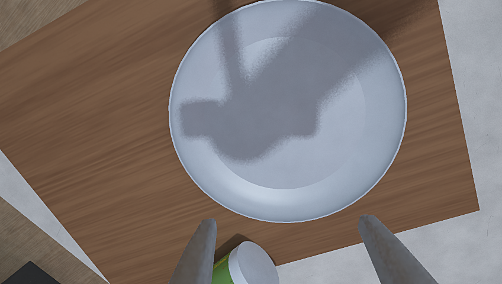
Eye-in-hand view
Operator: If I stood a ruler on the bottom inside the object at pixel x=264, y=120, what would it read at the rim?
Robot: 20 mm
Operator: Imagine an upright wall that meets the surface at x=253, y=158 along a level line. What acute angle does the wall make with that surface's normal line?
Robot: 0°
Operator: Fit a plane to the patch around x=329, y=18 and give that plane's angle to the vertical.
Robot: 58°
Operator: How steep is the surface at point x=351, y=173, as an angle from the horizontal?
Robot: 21°
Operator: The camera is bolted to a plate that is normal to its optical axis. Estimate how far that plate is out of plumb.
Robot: 67°
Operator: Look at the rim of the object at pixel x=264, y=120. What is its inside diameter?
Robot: 223 mm
